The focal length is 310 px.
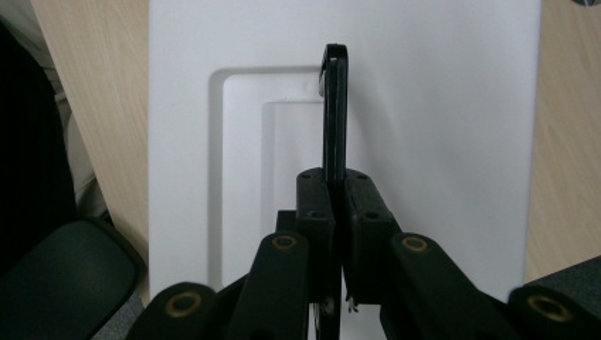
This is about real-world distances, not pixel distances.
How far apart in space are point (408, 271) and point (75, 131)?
44.5cm

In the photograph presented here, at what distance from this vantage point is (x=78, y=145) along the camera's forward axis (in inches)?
14.97

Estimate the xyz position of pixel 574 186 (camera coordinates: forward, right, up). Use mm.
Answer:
(293, 263, -16)

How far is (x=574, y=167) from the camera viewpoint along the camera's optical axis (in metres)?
0.293

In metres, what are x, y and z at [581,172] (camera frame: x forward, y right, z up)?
(0.293, 0.270, -0.002)

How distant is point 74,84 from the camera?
0.301m

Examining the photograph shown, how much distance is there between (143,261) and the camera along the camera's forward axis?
295 mm

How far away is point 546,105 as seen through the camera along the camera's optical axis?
0.295 metres

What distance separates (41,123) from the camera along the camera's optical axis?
1.202ft

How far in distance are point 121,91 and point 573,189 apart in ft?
1.469

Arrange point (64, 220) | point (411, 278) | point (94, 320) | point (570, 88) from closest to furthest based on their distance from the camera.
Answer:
1. point (411, 278)
2. point (94, 320)
3. point (570, 88)
4. point (64, 220)

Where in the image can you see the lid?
(438, 106)

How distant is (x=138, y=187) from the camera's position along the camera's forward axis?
0.298m

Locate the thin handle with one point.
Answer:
(335, 106)

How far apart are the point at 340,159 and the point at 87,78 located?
0.312 m

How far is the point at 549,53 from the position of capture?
296 mm

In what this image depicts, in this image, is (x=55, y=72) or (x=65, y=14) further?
(x=55, y=72)

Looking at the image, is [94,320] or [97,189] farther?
[97,189]

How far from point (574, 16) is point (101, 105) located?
0.468 metres
